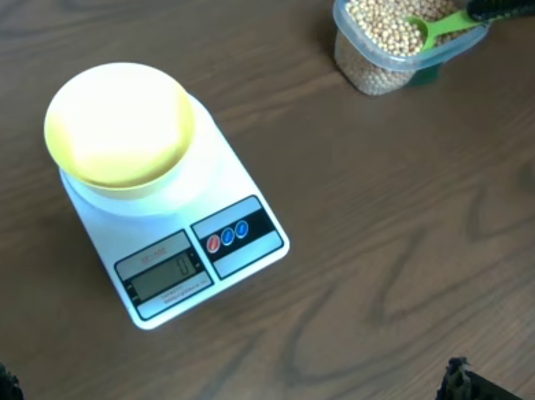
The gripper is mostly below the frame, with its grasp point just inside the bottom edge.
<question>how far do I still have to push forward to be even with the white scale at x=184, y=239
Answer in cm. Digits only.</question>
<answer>27.4</answer>
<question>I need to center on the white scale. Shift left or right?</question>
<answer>left</answer>
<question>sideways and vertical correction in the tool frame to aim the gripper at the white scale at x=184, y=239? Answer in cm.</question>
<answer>4.1 left; 9.8 down</answer>
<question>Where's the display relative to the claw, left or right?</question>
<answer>left</answer>
